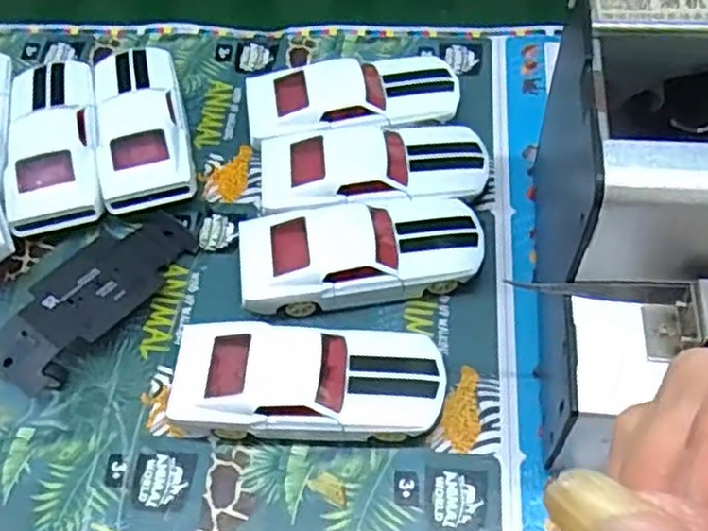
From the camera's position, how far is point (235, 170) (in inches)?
17.75

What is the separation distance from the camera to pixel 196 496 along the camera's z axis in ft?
1.14

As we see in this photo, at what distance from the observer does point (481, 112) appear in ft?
1.52

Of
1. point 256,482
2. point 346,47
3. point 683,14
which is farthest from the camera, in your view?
point 346,47

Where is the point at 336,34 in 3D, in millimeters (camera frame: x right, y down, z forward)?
(-12, -161, 504)

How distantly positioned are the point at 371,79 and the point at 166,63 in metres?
0.14

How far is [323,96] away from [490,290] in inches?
5.95

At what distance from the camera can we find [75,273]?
0.39 m

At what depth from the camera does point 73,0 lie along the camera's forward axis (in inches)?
24.72

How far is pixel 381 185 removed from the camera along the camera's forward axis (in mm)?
401

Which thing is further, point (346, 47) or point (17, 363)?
point (346, 47)

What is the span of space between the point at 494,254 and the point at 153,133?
0.21 meters

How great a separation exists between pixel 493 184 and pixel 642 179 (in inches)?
7.20

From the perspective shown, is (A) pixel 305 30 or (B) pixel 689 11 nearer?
(B) pixel 689 11

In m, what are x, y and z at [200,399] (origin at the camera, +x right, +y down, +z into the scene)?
(-0.071, 0.062, 0.338)

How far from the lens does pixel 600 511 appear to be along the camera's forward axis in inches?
3.95

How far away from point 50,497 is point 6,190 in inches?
6.87

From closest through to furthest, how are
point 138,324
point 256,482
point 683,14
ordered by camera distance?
1. point 683,14
2. point 256,482
3. point 138,324

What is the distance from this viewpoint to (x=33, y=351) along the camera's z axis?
36.7 centimetres

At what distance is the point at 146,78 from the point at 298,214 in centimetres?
15.1

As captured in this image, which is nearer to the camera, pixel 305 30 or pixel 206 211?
pixel 206 211

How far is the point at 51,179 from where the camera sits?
42.2cm

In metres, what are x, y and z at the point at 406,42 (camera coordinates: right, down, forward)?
(0.036, -0.153, 0.495)
